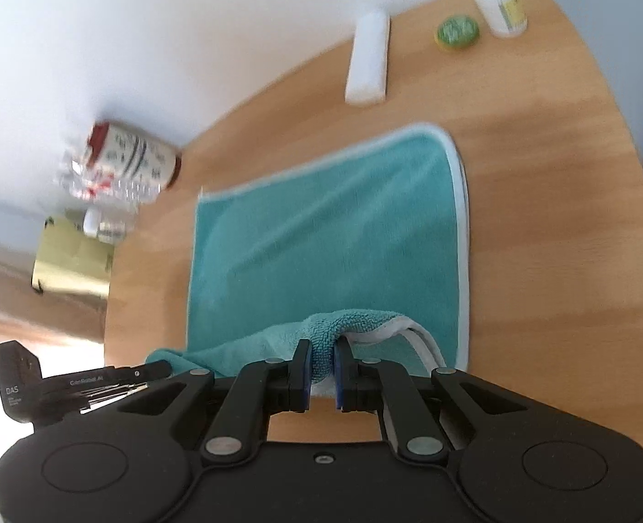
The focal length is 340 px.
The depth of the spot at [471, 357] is 8.1 in.
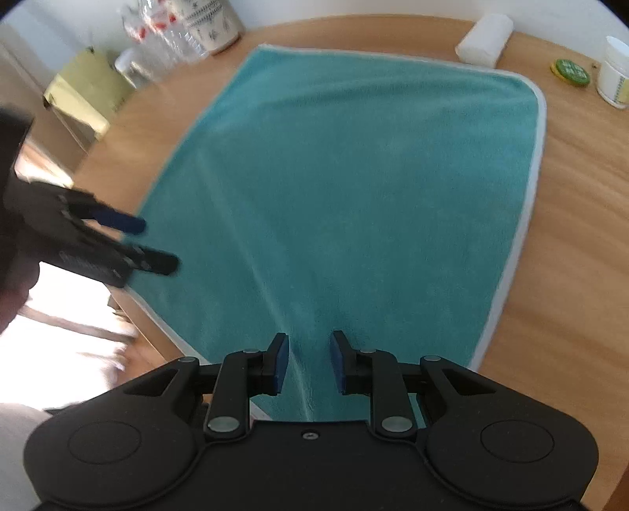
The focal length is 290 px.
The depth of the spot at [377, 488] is 1.5 in.
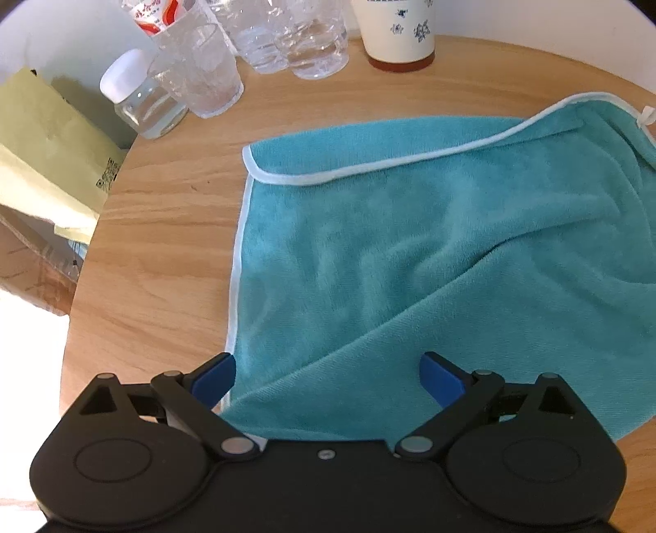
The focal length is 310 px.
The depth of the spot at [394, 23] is 6.7 in.
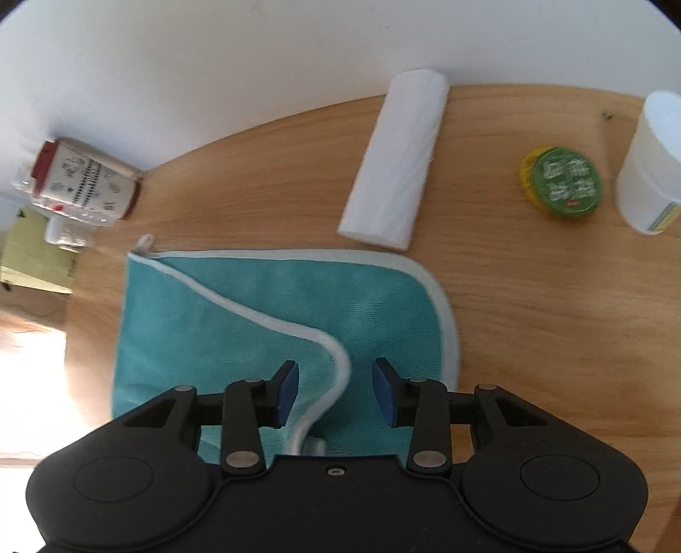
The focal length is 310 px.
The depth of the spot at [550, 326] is 4.6 in.
